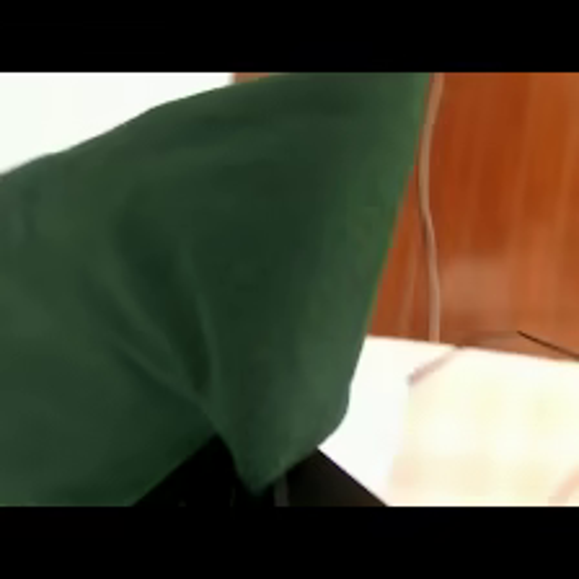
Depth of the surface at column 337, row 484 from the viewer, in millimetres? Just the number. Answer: 147
